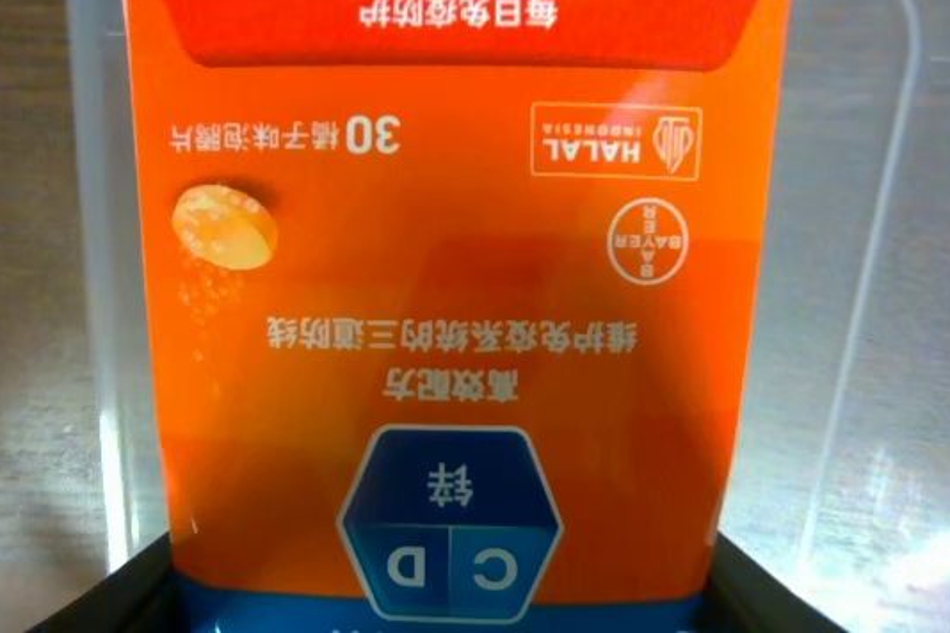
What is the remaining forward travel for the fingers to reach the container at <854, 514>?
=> I'd say 6.7 centimeters.
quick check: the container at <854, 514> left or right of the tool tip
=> Easy: right.
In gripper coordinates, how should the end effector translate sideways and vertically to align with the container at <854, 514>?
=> Go 14.0 centimeters to the right and 6.3 centimeters down.
